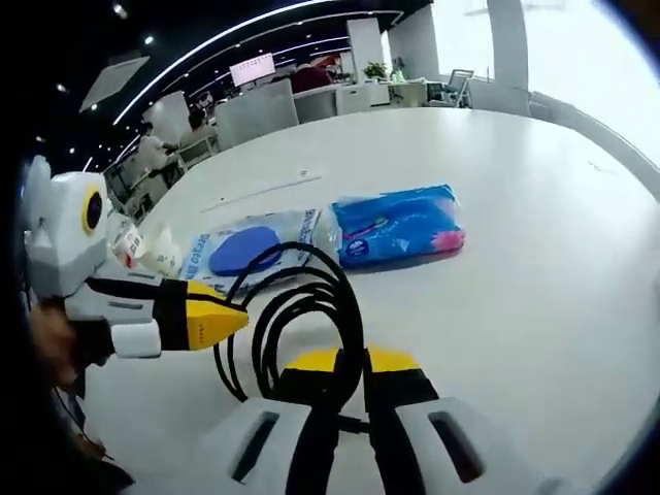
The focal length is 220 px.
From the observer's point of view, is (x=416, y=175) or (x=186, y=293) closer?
(x=186, y=293)

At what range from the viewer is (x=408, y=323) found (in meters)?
0.176

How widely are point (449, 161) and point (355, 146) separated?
0.229 metres

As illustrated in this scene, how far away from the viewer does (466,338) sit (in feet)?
0.503

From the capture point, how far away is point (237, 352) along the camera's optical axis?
17.8cm

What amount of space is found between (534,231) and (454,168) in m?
0.193

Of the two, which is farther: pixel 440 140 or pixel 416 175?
pixel 440 140

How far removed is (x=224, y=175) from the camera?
0.563m

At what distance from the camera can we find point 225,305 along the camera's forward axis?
137mm

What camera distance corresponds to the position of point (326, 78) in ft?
6.052

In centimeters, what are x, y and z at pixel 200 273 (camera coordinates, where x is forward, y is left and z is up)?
(25.0, 20.3, -3.1)

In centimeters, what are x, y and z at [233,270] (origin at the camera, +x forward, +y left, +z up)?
(24.0, 13.9, -2.3)

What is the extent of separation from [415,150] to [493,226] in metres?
0.277

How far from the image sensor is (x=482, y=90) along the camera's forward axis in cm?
151.7

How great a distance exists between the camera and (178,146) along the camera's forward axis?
1.954 metres

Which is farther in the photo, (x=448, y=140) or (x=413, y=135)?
(x=413, y=135)

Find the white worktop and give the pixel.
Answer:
(536, 257)

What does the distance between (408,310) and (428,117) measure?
0.778 meters
